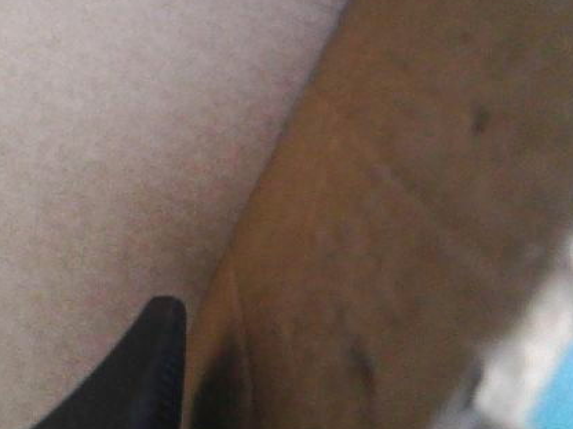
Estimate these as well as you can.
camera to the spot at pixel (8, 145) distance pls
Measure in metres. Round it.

0.15 m

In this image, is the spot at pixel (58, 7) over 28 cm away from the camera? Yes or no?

no

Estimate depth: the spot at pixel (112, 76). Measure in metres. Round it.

0.14 m

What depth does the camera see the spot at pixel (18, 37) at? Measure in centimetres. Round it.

14 cm

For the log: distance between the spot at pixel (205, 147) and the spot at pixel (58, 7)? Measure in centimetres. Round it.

4 cm

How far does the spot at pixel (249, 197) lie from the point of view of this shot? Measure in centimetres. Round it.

15 cm

